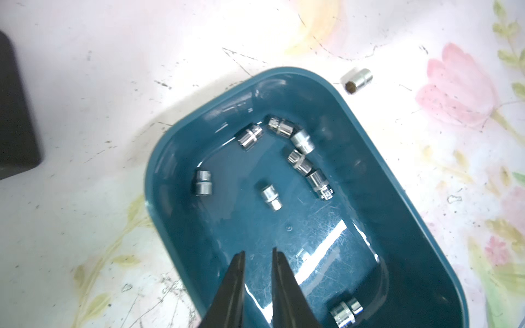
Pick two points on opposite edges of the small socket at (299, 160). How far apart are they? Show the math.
Actual span ≈ 2.7 cm
Opposite edges: (290, 153), (310, 170)
Span in pixels = √((310 − 290)² + (170 − 153)²) = 26 px
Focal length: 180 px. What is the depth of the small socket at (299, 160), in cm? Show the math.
Depth = focal length × actual span ÷ span in pixels = 180 × 2.7 ÷ 26 = 18.7 cm
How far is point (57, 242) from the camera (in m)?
0.18
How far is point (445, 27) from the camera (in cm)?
24.4
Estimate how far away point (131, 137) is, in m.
0.20
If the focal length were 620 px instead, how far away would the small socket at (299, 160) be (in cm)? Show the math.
Depth = focal length × actual span ÷ span in pixels = 620 × 2.7 ÷ 26 = 64.4 cm
